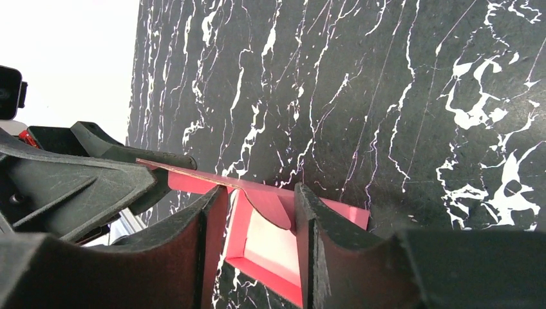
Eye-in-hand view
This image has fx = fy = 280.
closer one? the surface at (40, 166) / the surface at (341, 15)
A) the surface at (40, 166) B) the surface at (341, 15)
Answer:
A)
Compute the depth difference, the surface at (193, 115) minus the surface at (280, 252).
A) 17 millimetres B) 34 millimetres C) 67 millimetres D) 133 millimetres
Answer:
D)
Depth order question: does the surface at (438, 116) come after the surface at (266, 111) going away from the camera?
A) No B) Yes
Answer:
A)
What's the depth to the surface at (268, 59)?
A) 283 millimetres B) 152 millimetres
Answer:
A)
